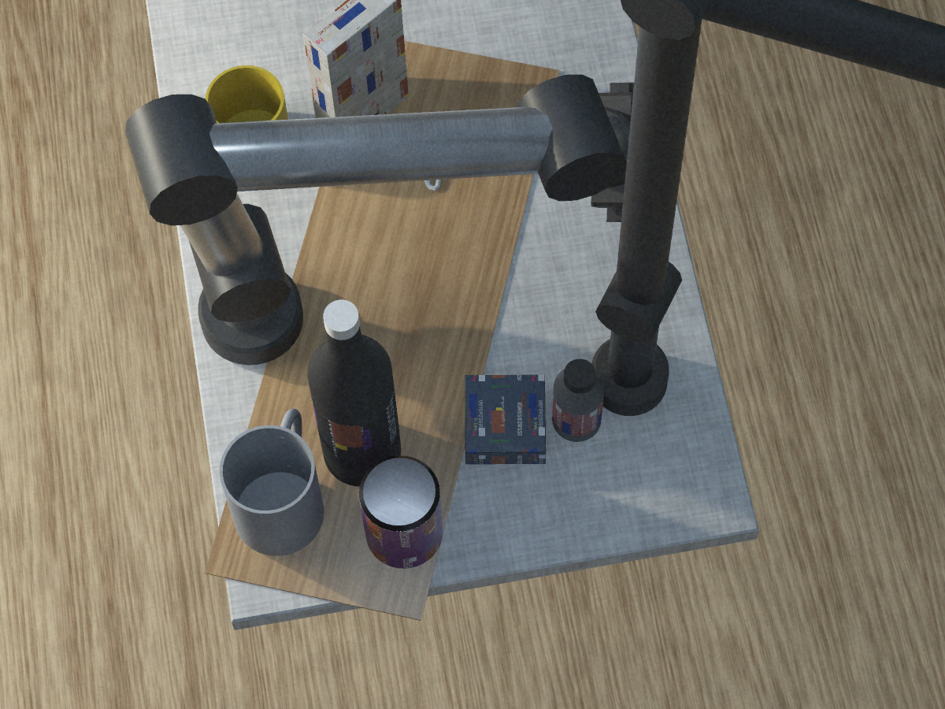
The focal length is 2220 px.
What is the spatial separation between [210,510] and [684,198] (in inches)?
32.10

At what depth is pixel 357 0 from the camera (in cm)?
215.9

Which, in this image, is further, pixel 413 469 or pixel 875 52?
pixel 413 469

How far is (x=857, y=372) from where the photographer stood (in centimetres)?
309.0

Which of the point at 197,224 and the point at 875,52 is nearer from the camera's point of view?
the point at 875,52

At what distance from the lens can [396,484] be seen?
202.8 cm

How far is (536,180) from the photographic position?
2.29 m

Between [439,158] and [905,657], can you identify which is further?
[905,657]

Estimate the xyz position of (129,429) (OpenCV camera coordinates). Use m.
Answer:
(-0.474, 0.104, 3.070)

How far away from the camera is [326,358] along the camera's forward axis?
76.75 inches

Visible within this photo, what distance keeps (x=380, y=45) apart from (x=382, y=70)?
0.04 meters

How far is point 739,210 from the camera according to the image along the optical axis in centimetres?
319.9

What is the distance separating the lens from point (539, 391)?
215.1 cm

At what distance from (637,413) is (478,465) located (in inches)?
6.43

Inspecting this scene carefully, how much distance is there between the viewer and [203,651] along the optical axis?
2.94 m

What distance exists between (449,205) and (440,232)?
0.03m

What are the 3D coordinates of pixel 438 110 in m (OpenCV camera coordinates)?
(-0.036, -0.254, 2.320)
